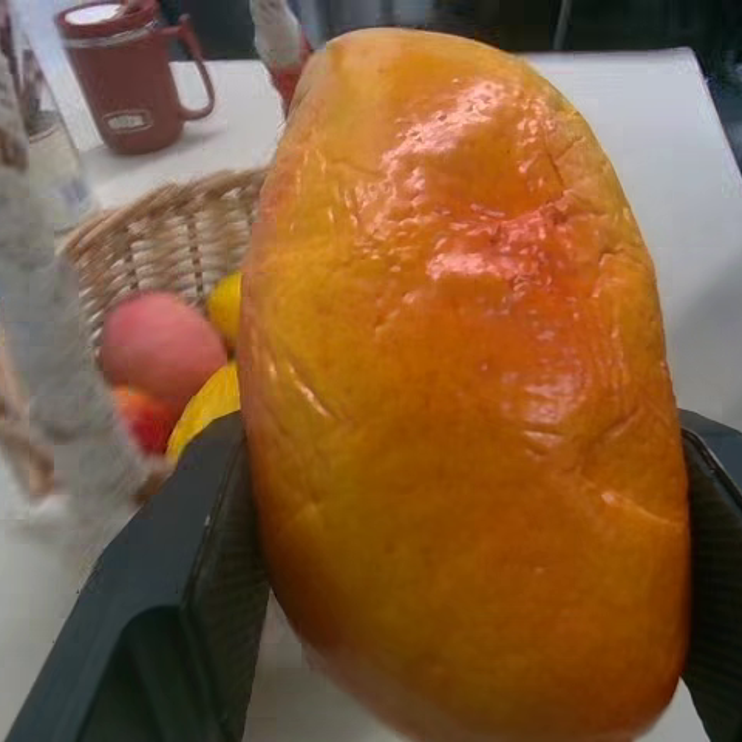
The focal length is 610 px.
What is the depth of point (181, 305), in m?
0.283
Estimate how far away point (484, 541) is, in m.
0.061
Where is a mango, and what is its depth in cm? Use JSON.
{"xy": [469, 385], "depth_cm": 6.3}
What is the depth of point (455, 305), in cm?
6.5
